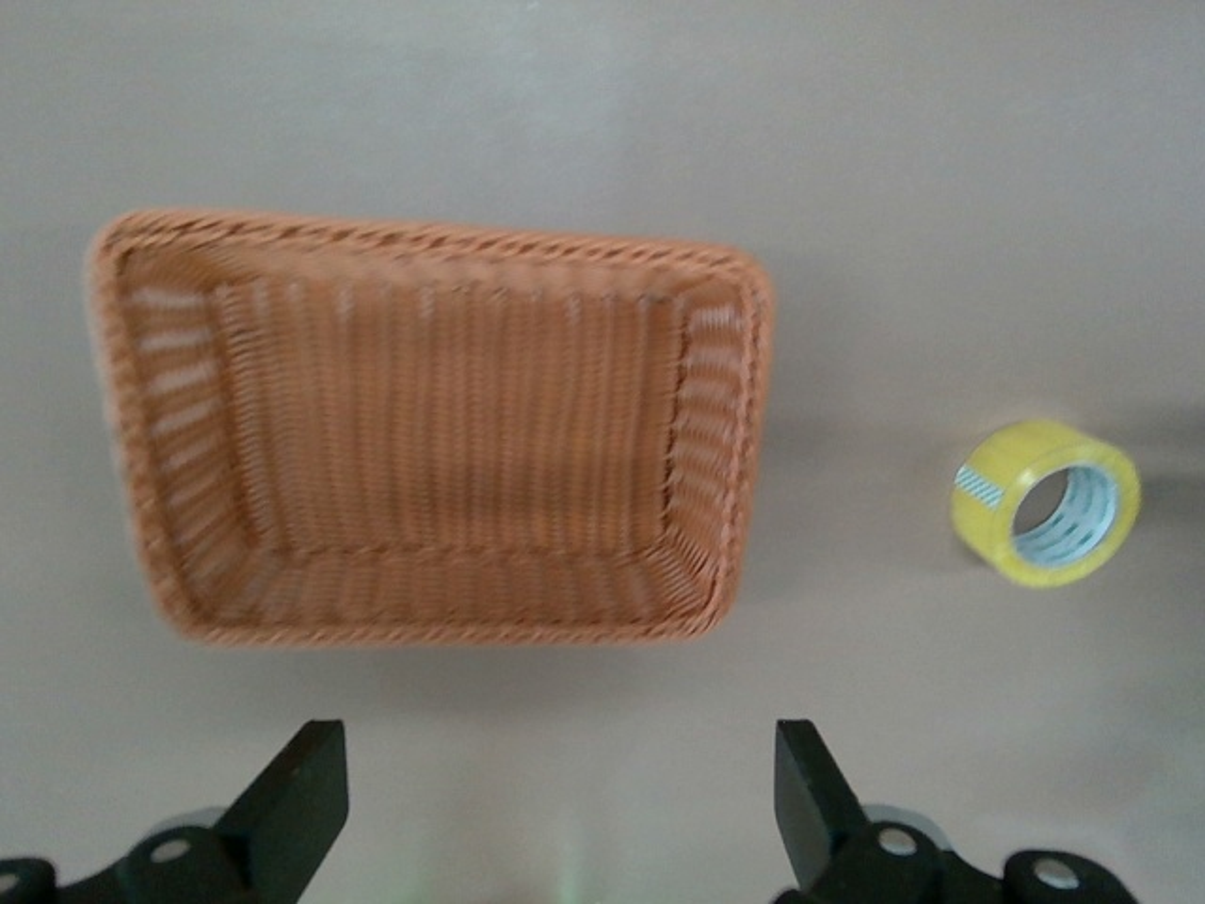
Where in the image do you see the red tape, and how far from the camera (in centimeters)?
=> I can't spot any red tape.
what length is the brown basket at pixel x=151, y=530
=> approximately 34.5 cm
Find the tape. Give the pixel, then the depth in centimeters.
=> x=1047, y=503, 54.4 cm
